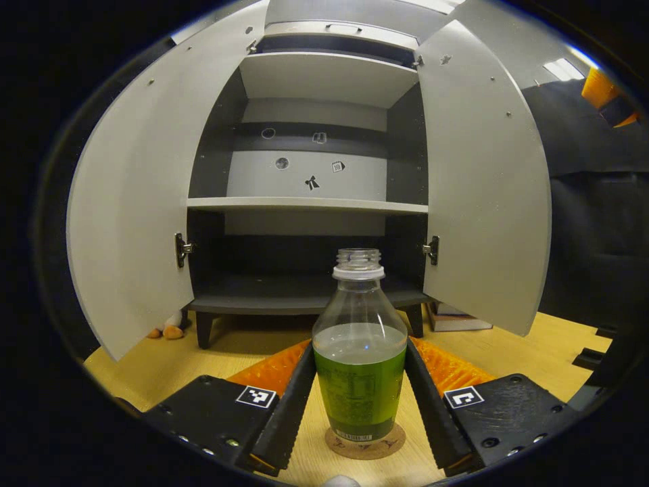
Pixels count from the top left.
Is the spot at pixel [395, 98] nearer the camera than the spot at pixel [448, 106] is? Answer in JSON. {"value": false}
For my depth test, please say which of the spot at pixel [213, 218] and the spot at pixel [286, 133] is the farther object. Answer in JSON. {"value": "spot at pixel [286, 133]"}
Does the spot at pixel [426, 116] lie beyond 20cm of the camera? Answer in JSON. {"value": true}
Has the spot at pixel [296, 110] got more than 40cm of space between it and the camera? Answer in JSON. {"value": true}
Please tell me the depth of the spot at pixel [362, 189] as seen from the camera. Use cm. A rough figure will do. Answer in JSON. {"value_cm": 64}
